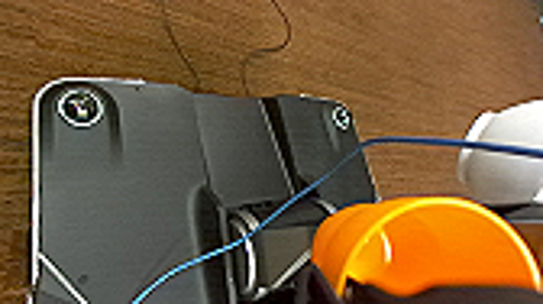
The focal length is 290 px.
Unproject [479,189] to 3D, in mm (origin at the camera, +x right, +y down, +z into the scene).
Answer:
(192, 34, 270)

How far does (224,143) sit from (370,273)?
1.387 ft

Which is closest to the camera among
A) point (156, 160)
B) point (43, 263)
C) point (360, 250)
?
point (360, 250)

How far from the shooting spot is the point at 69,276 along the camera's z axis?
1.154 ft

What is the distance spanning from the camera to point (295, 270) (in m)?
0.37

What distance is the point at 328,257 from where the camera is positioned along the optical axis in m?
0.17

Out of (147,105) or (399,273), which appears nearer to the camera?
(399,273)

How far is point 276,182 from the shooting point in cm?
59.4

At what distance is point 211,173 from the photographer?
520 mm

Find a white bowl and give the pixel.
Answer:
(505, 176)

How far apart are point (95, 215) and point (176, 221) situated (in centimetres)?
10.4

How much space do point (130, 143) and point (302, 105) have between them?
378mm

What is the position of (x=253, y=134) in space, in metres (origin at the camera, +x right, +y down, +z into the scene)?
(-0.037, -0.037, 0.618)

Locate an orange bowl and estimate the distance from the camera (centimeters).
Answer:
[425, 250], 17.6 centimeters

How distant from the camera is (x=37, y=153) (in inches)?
14.74

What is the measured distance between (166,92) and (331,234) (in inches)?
16.15

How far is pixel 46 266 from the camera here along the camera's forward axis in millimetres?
344

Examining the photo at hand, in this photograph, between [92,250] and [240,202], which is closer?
[92,250]

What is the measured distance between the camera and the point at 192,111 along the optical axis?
50.5 cm
